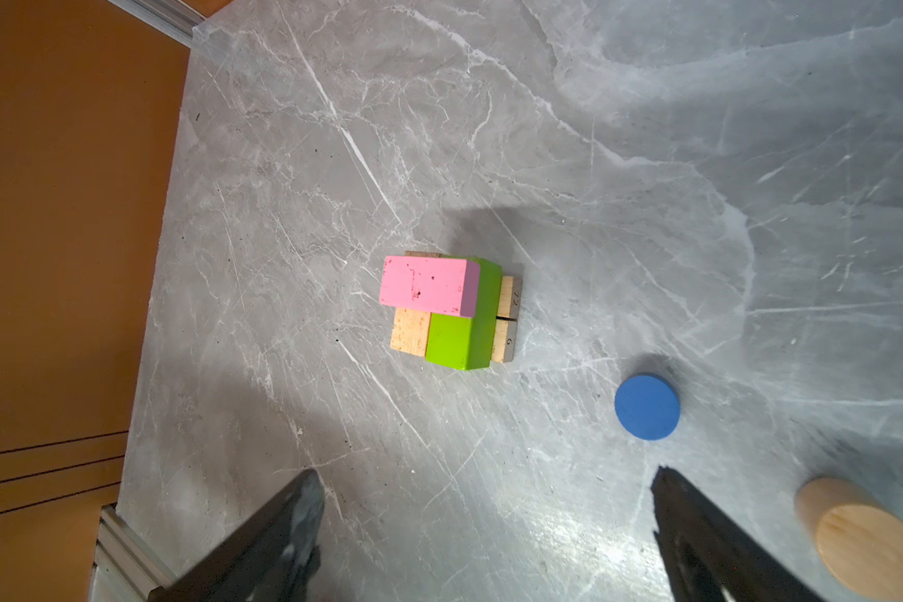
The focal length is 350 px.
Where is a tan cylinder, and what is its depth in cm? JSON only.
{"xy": [872, 551], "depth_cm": 12.3}
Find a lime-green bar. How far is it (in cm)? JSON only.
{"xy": [459, 343], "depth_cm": 19.9}
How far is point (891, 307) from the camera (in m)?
0.148
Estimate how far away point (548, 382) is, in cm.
21.6
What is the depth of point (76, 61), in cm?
47.8
